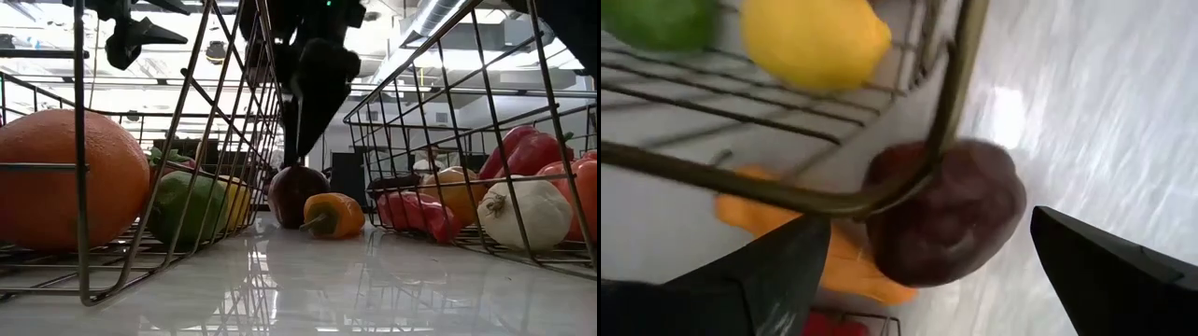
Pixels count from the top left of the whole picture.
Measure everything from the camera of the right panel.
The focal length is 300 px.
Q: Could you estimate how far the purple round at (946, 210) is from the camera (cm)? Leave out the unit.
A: 11.9
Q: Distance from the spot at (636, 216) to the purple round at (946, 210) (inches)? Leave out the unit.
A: 8.5
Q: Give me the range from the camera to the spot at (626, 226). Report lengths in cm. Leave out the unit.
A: 20.4
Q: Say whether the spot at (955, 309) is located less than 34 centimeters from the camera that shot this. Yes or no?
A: yes
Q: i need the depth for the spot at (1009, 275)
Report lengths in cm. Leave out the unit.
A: 18.2
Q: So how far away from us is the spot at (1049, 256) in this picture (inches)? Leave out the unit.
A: 3.7
